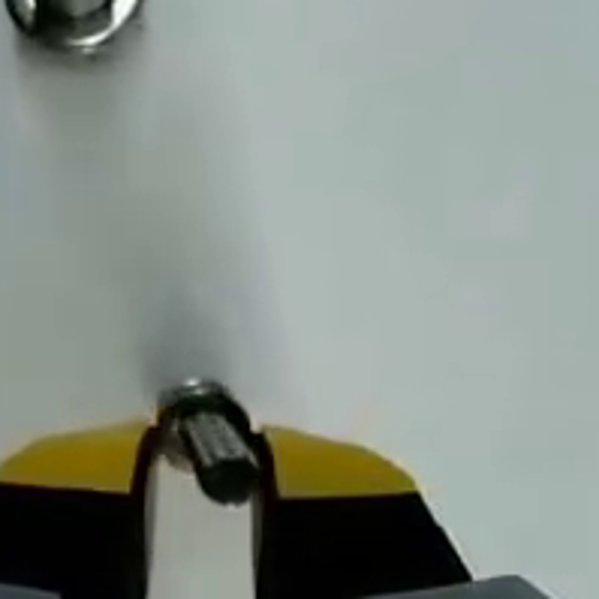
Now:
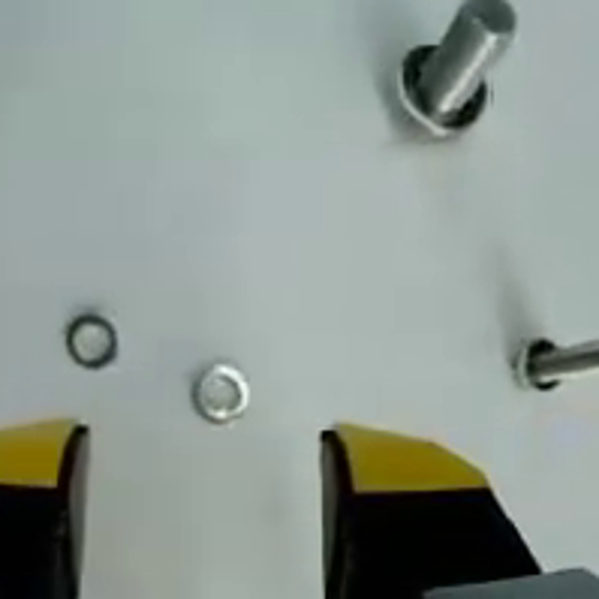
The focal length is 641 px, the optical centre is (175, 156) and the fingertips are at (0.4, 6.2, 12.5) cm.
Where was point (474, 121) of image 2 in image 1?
[138, 35]
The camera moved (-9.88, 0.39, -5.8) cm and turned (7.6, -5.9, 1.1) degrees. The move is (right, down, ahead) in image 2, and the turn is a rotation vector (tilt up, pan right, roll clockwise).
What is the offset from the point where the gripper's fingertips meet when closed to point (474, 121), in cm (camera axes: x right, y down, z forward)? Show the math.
Match in image 1: (138, 35)
Lens distortion: too large to triangulate
Depth by eye ~ 21.1 cm
Right of the camera ~ 10.7 cm
Down from the camera ~ -1.2 cm
Offset = (right, down, depth) - fingertips = (10.7, -1.2, 21.1) - (0.4, 6.2, 12.5) = (10.3, -7.4, 8.6) cm
Would closing now pinch that exact spot? no
